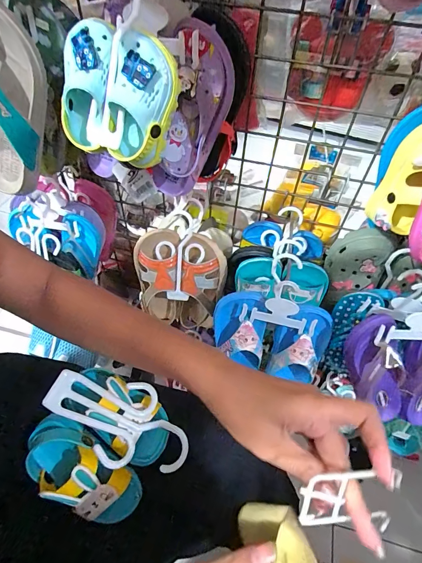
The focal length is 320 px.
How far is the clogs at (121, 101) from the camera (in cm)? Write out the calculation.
Opposite edges: (135, 30), (135, 167)
Physical size ~ 14.5 cm
Size in pixels = 167 - 30 = 137 px
Depth = focal length * physical size / size in pixels = 320 * 14.5 / 137 = 33.9 cm
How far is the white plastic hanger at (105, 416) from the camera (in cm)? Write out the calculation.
Opposite edges: (69, 370), (172, 473)
Physical size ~ 15.6 cm
Size in pixels = sqrt((172 - 69)**2 + (473 - 370)**2) = 146 px
Depth = focal length * physical size / size in pixels = 320 * 15.6 / 146 = 34.2 cm
